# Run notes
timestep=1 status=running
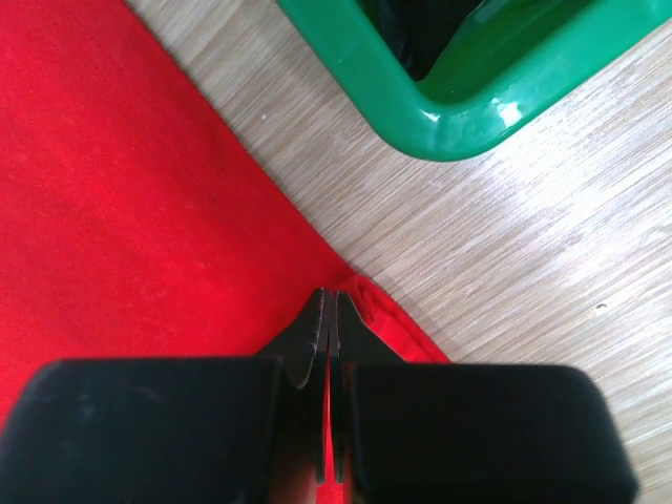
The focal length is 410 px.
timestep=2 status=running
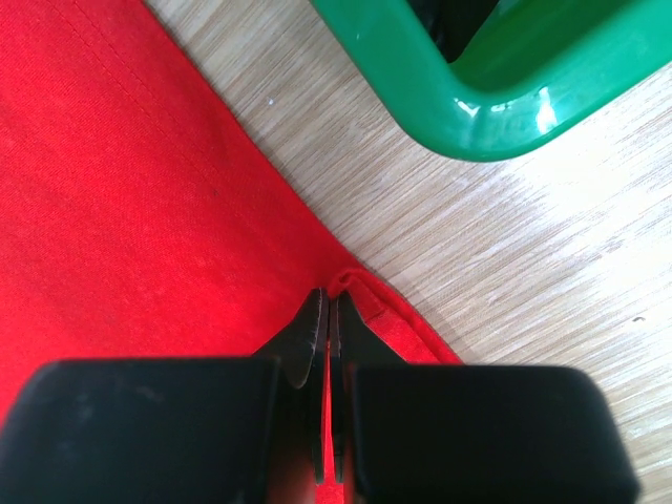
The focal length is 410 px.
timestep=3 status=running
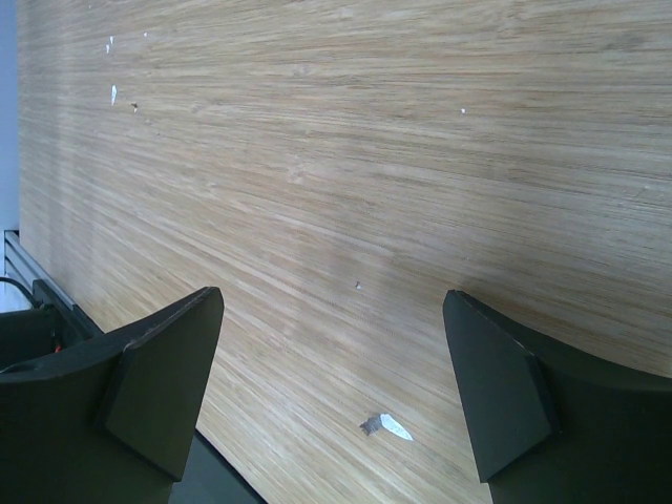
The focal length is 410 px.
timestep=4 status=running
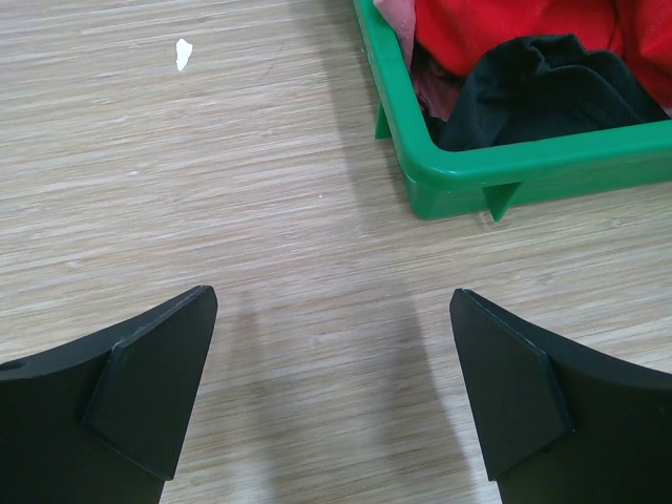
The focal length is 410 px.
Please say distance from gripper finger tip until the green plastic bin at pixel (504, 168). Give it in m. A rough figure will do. 0.08
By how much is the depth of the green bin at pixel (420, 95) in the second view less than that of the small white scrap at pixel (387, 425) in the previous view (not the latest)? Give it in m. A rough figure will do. 0.11
